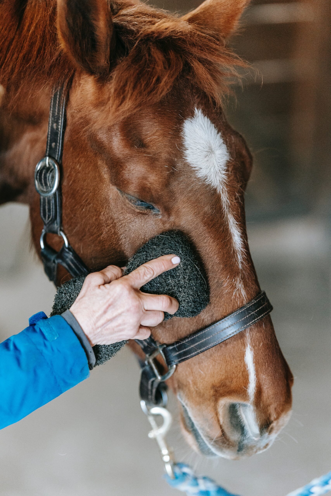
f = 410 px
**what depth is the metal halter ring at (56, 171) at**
~619 millimeters.

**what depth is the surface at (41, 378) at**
~506 millimeters.

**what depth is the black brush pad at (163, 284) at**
~559 millimeters.

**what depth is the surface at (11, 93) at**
~618 millimeters.

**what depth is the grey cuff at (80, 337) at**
~526 millimeters.

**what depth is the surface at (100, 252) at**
~629 millimeters.

